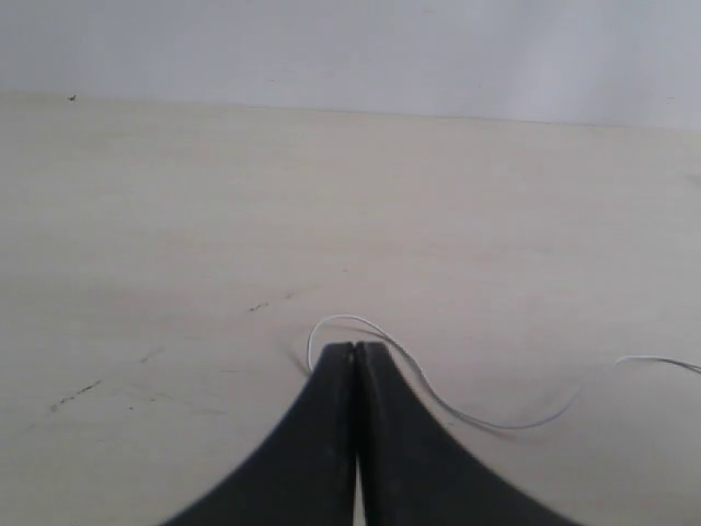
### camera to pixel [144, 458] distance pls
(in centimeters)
Its depth is about 28.0 centimeters.

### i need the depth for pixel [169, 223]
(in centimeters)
It's roughly 45.1 centimeters from the lens.

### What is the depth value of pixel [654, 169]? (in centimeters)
About 60.7 centimeters from the camera.

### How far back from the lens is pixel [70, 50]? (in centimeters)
The camera is 61.3 centimeters from pixel [70, 50].

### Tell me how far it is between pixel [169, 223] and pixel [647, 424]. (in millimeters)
Somewhere around 371 millimeters.

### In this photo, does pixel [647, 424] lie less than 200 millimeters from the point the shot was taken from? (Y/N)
N

